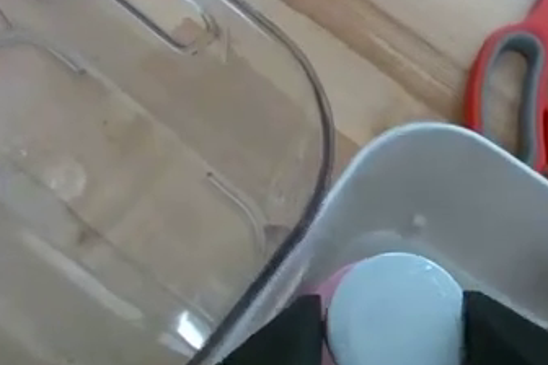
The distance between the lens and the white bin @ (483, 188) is 145 mm.
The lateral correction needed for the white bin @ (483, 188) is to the right.
